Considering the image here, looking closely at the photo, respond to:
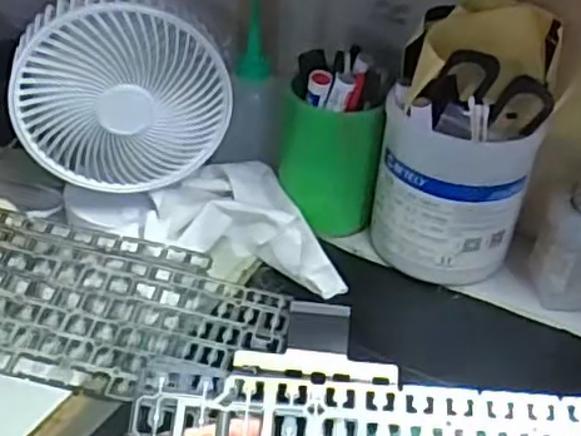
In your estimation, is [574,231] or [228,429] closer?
[228,429]

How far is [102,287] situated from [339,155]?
208 millimetres

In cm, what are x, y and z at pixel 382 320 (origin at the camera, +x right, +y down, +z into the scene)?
(7.4, 8.2, 59.7)

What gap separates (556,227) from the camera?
552 mm

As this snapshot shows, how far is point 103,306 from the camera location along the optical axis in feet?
1.71

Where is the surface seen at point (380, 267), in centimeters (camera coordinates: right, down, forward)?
(7.1, 3.9, 59.1)

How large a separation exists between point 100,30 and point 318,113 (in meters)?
0.18

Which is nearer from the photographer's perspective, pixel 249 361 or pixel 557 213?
pixel 249 361

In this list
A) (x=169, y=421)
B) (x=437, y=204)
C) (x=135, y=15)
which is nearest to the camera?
(x=169, y=421)

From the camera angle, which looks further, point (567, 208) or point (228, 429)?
point (567, 208)

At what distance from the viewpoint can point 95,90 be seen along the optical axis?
50.4cm

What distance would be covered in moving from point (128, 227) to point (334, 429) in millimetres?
290

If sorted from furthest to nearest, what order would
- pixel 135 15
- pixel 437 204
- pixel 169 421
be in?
pixel 437 204 → pixel 135 15 → pixel 169 421

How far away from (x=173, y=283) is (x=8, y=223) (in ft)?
0.44

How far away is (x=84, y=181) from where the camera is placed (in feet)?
1.79

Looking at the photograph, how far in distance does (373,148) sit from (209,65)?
0.483 feet

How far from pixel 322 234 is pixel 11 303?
0.811ft

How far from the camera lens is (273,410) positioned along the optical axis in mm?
325

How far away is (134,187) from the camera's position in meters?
0.56

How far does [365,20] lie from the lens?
620 mm

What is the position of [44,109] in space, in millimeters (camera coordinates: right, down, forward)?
(-164, -72, 504)

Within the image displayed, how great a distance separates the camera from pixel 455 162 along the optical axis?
0.52m

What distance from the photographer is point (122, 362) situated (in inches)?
19.39
